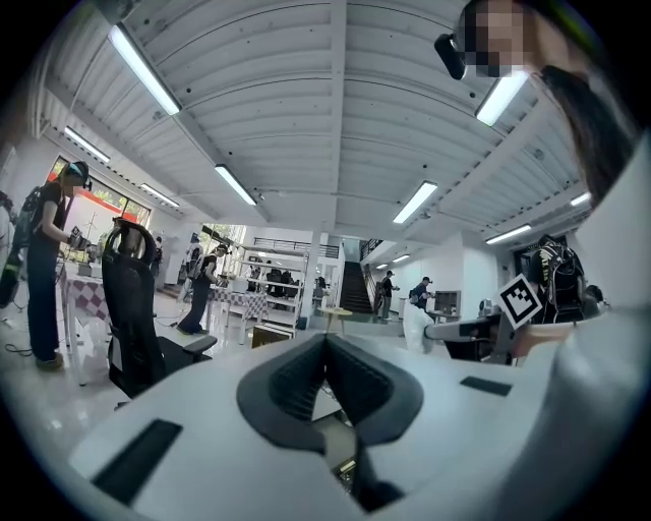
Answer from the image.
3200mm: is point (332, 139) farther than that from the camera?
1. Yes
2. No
2
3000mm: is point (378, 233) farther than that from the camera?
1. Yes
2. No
1
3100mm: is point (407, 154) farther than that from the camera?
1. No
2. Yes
1
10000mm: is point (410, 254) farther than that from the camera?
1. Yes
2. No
2
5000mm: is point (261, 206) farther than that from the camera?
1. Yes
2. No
2
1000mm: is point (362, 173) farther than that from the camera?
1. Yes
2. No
1
